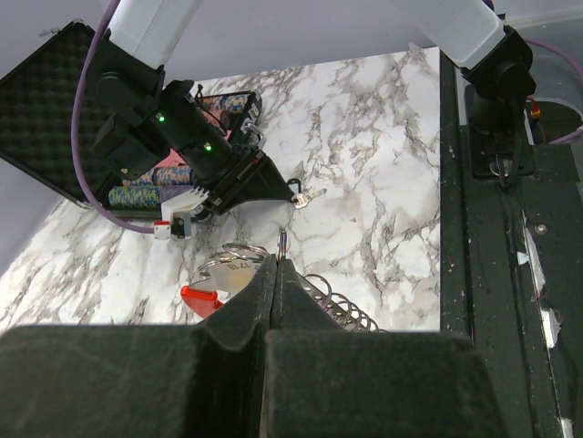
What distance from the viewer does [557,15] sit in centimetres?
61.4

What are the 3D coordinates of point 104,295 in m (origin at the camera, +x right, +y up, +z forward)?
(-0.277, -0.105, 0.518)

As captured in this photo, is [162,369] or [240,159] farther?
[240,159]

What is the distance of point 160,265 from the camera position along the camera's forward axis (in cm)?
52.2

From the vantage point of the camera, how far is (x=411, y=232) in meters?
0.44

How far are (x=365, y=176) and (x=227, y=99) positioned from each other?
32.9cm

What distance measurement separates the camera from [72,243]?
613 mm

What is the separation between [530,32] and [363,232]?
0.49 meters

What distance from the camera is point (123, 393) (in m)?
0.03

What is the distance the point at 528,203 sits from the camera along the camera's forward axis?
1.366ft

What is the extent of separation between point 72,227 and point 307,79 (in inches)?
20.79

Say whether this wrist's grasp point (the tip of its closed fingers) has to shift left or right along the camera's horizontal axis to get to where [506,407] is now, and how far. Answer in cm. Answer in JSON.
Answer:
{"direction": "right", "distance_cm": 19.1}

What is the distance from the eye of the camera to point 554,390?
30.4cm

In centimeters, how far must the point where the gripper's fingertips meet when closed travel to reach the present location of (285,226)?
35.3

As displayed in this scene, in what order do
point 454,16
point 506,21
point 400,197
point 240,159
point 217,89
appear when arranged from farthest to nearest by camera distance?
point 217,89 → point 506,21 → point 400,197 → point 240,159 → point 454,16

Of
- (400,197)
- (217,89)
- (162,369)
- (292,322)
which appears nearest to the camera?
(162,369)

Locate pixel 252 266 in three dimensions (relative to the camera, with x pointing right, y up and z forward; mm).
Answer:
(-18, -19, 158)

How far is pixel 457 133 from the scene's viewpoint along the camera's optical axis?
1.708 feet

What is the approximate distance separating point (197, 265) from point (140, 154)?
17.0cm

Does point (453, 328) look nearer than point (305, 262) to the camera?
Yes

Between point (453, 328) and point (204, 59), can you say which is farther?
point (204, 59)

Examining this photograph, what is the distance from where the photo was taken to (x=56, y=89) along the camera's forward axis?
0.59 m

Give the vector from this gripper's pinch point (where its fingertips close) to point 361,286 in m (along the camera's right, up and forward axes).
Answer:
(0.084, -0.055, 0.266)

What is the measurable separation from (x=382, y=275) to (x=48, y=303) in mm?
497

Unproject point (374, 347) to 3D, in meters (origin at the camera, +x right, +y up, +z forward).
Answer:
(0.007, -0.011, 0.033)

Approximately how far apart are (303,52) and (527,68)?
49.1 cm

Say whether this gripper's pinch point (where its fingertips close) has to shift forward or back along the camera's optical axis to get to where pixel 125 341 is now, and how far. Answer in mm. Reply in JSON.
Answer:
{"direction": "back", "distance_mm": 116}
